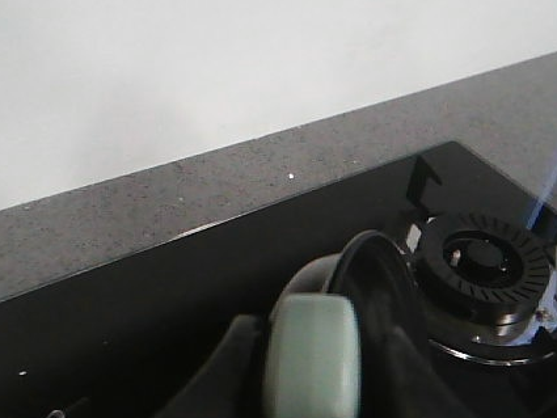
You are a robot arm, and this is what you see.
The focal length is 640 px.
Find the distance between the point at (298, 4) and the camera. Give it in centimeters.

61.4

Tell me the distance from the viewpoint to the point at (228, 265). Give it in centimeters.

54.5

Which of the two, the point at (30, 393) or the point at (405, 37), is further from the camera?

point at (405, 37)

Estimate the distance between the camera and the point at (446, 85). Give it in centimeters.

84.2

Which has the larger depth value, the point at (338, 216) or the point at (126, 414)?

point at (338, 216)

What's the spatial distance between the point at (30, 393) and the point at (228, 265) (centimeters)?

17.8

